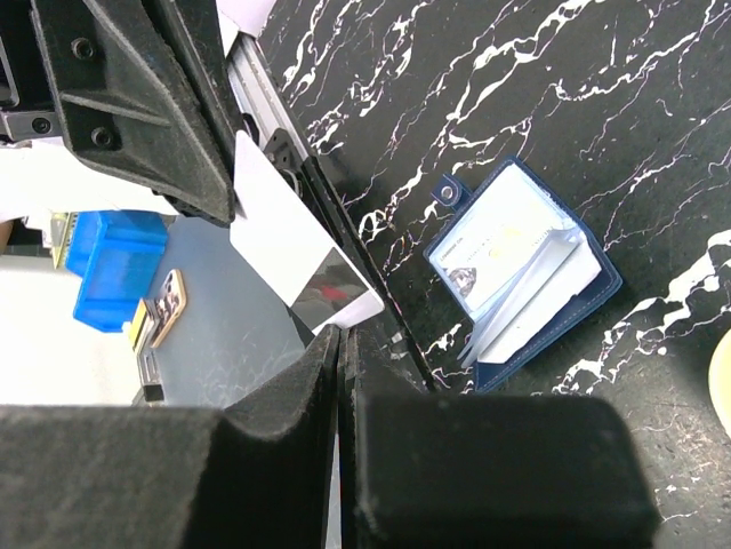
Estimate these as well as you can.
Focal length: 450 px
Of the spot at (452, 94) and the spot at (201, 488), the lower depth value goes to the spot at (201, 488).
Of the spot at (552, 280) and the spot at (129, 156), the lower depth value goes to the spot at (129, 156).
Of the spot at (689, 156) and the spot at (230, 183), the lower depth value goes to the spot at (230, 183).
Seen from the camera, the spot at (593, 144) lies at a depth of 283 mm.
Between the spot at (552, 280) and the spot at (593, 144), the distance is 106 mm.
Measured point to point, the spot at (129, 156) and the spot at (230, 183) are 61 mm apart.
